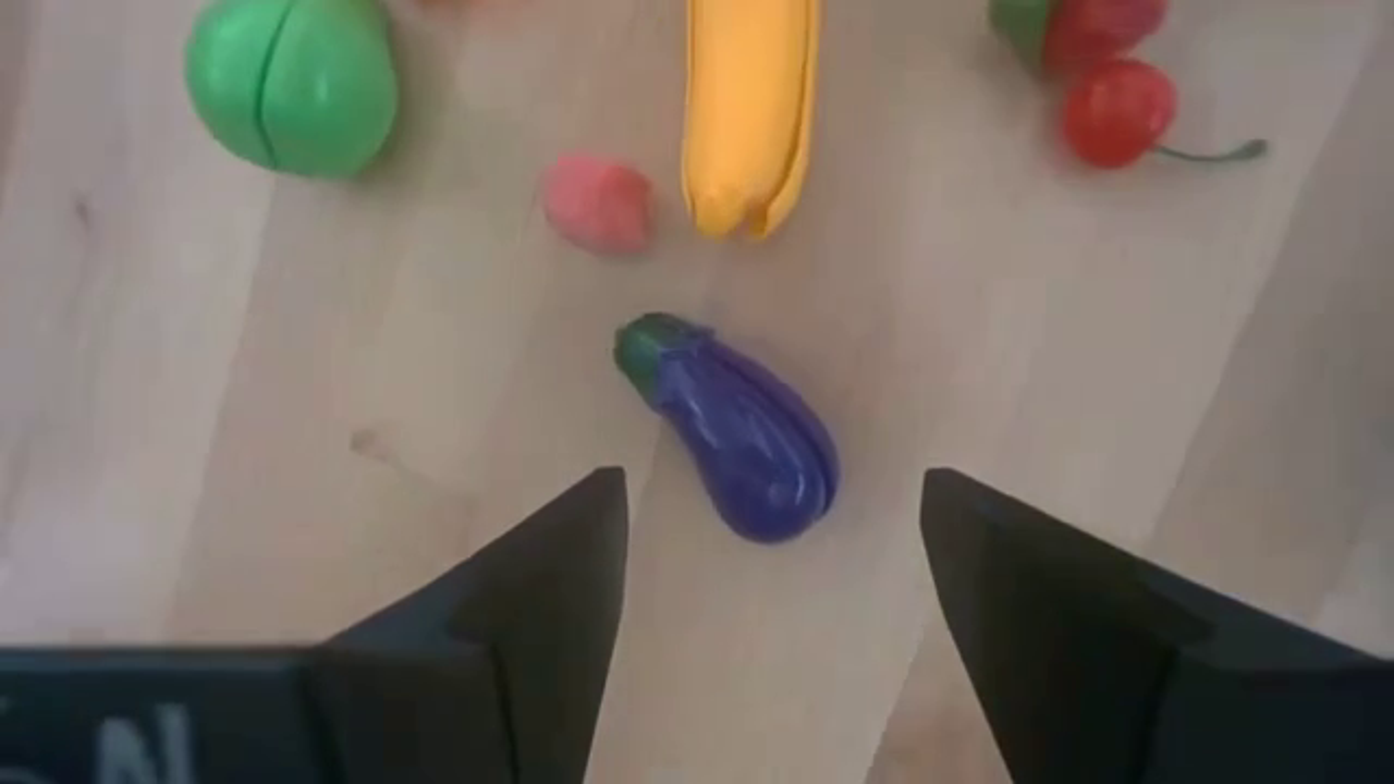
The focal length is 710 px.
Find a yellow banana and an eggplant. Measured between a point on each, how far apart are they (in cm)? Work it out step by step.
Yellow banana: at (752, 35), depth ≈ 17.1 cm
Eggplant: at (756, 438), depth ≈ 18.3 cm
Gap across the image ≈ 9.8 cm
Depth gap = 18.3 - 17.1 = 1.2 cm
Straight-line distance = √(gap across the image² + depth gap²) = √(9.8² + 1.2²) = 9.9 cm
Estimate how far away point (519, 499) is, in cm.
22.1
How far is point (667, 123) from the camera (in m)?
0.205
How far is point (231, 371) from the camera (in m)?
0.228
